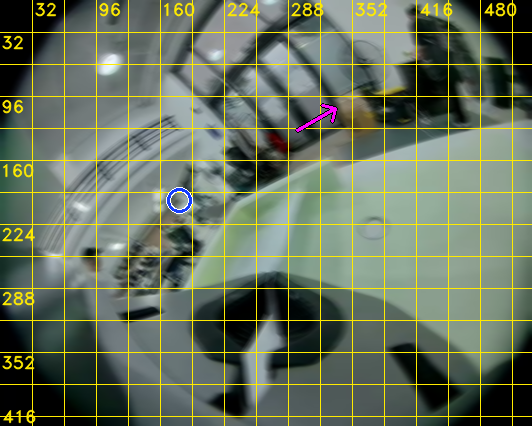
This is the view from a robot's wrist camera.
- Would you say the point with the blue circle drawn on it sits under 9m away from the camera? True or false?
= true
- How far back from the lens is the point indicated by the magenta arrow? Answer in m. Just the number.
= 2.11
